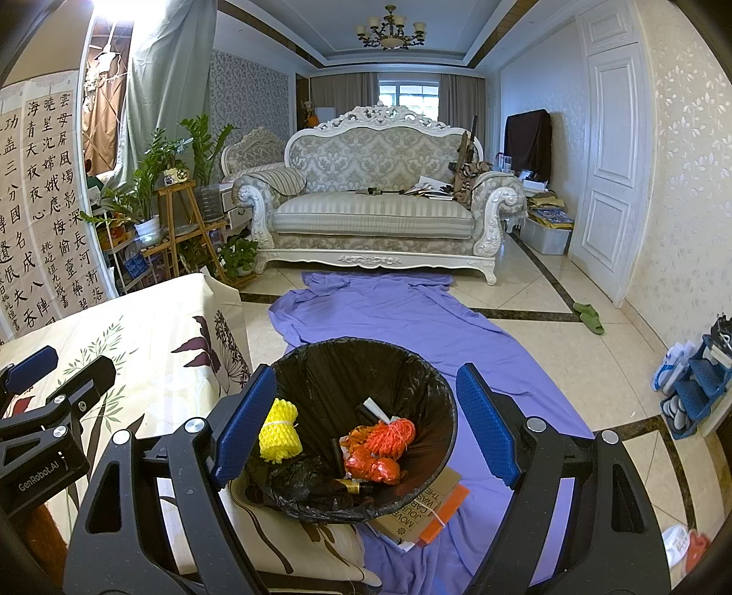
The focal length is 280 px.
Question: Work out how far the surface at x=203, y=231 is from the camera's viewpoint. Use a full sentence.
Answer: Along the camera's viewing axis, the surface at x=203, y=231 is 135.2cm out.

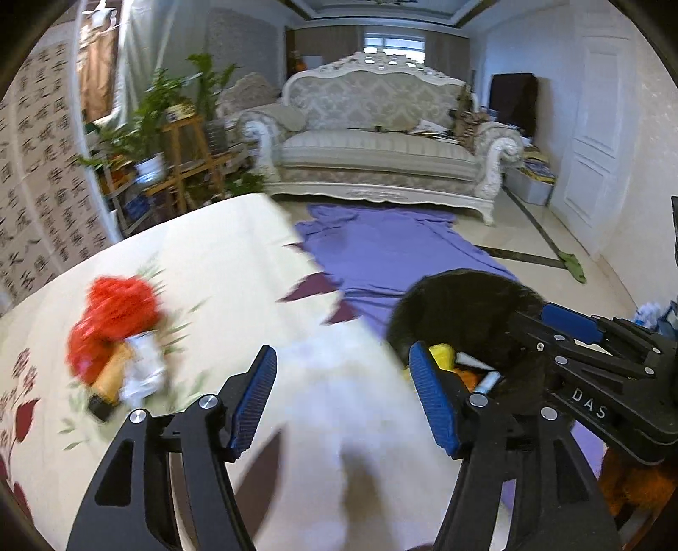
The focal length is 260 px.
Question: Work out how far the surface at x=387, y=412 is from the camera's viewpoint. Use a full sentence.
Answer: Along the camera's viewing axis, the surface at x=387, y=412 is 14.4cm out.

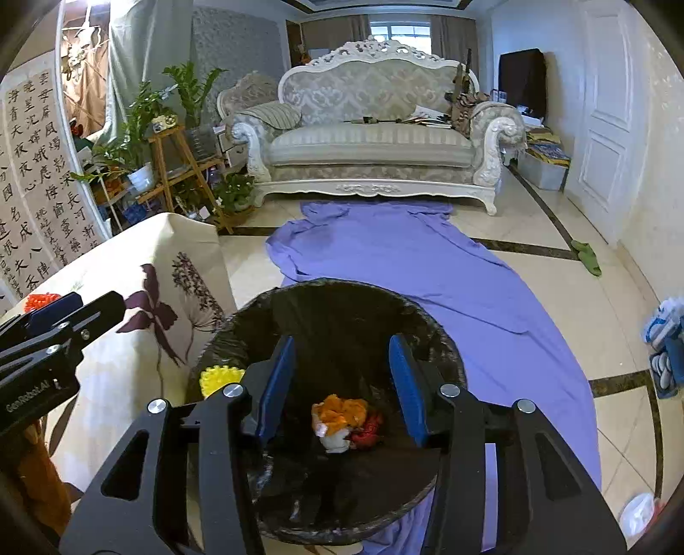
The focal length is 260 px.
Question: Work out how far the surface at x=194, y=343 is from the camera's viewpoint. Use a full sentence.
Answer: Along the camera's viewing axis, the surface at x=194, y=343 is 33.6cm out.

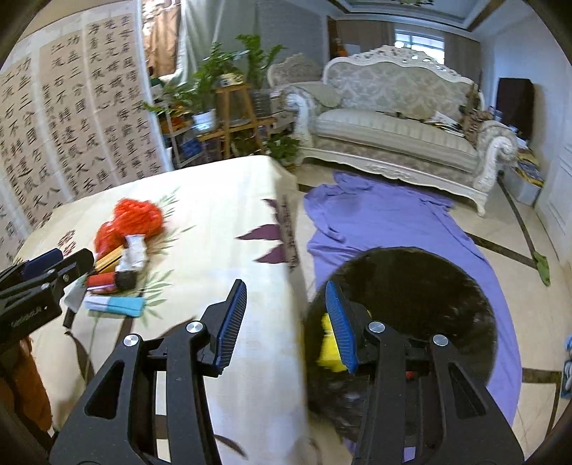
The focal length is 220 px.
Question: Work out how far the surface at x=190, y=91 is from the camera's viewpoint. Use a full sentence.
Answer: Along the camera's viewing axis, the surface at x=190, y=91 is 113.0cm out.

